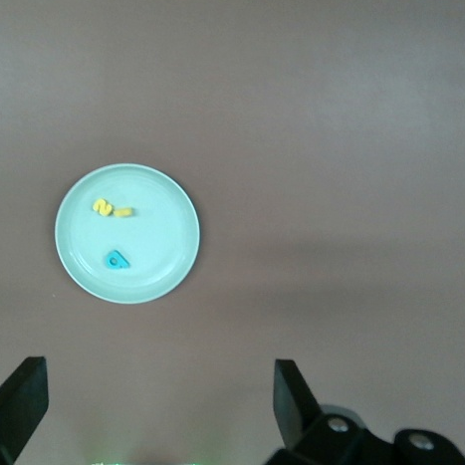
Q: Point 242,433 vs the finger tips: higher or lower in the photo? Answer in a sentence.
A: Point 242,433 is lower in the photo.
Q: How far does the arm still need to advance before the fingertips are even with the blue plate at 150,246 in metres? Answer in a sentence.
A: I'd say 0.398 metres.
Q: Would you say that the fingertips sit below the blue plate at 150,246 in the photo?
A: Yes.
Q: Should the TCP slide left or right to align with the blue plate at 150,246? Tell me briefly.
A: Left for the blue plate at 150,246.
